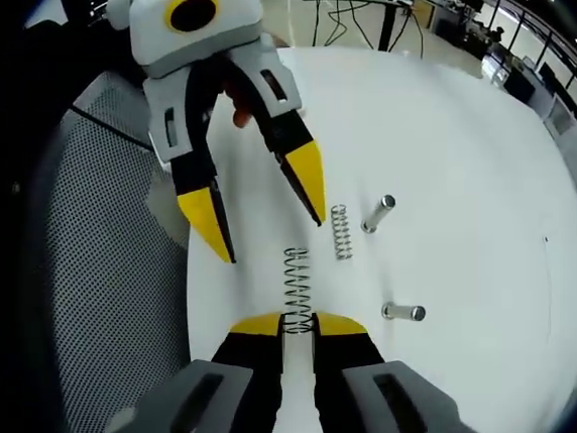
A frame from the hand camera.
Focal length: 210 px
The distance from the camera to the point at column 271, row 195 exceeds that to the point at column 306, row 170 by 0.105 meters.
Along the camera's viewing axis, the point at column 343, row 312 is 0.176 meters out.
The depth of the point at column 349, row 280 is 0.187 meters.
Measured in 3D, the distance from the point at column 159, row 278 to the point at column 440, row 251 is 0.309 meters.
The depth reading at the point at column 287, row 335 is 0.171 meters.
